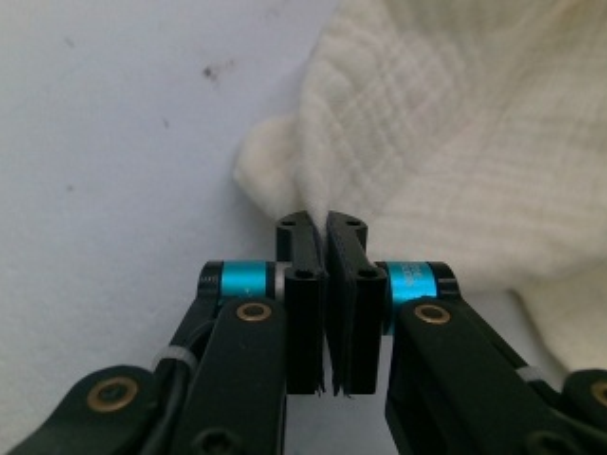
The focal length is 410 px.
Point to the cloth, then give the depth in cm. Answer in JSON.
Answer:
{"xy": [484, 133], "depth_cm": 14.6}

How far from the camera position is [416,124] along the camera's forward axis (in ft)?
0.46

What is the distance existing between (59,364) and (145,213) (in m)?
0.05

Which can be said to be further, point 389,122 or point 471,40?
point 471,40

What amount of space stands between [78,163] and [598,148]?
16.9 centimetres

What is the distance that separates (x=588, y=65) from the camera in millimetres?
163

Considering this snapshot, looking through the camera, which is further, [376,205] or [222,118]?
[222,118]

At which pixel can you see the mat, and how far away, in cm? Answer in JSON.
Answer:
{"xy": [48, 171], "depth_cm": 13.2}

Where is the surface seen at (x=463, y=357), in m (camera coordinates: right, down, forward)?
(0.023, 0.019, 0.060)

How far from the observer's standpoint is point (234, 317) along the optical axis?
0.07 metres

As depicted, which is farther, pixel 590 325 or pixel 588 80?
pixel 588 80

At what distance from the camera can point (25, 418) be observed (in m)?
0.10

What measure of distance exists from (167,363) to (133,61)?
0.13m

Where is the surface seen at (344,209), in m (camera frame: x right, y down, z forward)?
(0.011, -0.005, 0.114)

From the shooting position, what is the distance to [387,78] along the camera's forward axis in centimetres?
13.9

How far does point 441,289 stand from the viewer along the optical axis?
3.06 inches

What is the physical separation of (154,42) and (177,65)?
0.051 feet

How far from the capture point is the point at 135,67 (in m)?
0.15

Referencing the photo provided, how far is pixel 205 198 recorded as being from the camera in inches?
5.21
